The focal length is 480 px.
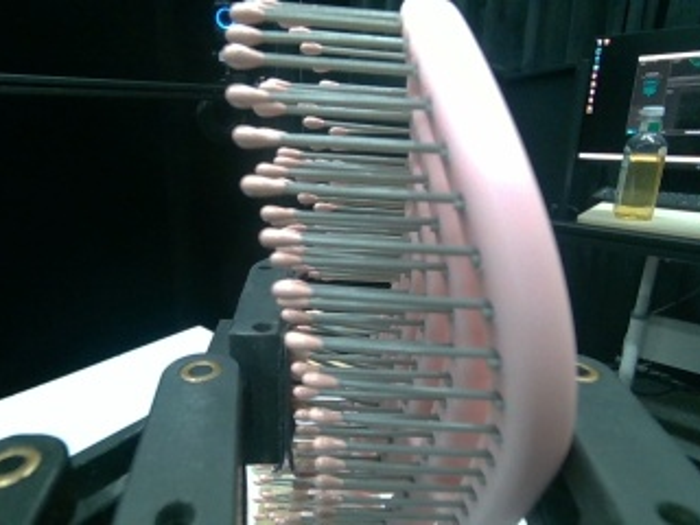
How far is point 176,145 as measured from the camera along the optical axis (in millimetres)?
1294

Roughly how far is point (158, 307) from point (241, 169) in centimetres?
49.4

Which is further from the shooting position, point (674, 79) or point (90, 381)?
point (674, 79)

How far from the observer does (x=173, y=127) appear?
50.23 inches

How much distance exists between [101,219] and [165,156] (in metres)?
0.246

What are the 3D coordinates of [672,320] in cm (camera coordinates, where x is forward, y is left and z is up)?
(147.3, -95.7, -17.3)

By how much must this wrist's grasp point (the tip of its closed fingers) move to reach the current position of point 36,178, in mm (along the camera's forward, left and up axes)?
(897, 701, 194)

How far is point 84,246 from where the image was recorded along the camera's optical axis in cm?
113.8

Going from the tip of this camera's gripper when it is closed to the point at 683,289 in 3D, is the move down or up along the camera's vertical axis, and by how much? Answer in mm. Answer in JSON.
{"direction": "down", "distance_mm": 83}

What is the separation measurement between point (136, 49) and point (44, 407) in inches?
38.13

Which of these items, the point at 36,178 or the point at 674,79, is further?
the point at 674,79

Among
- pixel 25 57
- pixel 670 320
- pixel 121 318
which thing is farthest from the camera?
pixel 670 320

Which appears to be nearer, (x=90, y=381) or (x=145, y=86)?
(x=90, y=381)

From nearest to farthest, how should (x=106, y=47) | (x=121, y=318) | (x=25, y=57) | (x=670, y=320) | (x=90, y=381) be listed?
(x=90, y=381)
(x=25, y=57)
(x=106, y=47)
(x=121, y=318)
(x=670, y=320)

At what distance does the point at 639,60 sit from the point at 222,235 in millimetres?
1307

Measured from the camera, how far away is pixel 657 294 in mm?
1668

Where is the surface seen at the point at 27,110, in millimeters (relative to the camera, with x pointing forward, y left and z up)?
(961, 687, 324)

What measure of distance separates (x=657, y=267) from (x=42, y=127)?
1642 millimetres

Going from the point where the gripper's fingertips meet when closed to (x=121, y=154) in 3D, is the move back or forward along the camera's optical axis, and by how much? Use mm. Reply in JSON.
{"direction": "forward", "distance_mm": 1054}

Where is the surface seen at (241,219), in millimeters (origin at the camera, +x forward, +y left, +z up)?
(1525, 353, 138)

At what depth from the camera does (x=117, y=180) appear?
3.849ft

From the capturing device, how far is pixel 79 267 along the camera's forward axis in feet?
3.746

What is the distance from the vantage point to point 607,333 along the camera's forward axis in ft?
5.326

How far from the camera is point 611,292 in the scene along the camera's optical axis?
159.8 cm

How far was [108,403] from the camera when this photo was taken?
493 millimetres

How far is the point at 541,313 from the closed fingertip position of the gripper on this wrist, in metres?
0.062

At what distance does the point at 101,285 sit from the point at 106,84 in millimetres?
503
